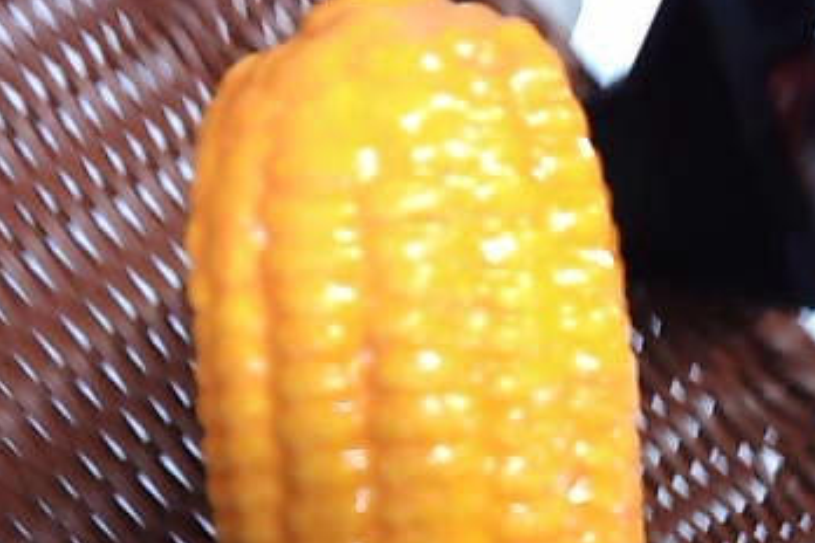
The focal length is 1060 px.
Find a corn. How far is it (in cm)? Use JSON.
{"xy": [418, 408], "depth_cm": 9.7}
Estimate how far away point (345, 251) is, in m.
0.099
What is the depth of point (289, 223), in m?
0.100
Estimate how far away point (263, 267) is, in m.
0.101
